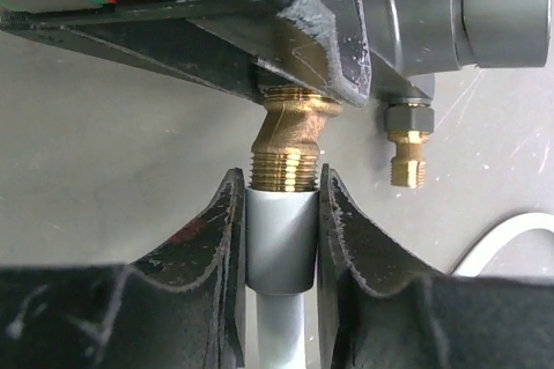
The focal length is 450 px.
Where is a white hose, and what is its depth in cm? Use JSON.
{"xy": [519, 223], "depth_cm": 42.8}
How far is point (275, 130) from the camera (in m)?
0.13
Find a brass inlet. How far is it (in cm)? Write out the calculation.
Pixel: (285, 148)
Opposite edges: (259, 133), (318, 149)
Size in pixels = √((318 − 259)² + (149 − 133)²) = 61 px
Physical size ≈ 1.7 cm
Depth = focal length × physical size / size in pixels = 450 × 1.7 / 61 = 12.5 cm
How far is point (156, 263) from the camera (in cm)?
7.7
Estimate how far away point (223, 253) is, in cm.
8.3
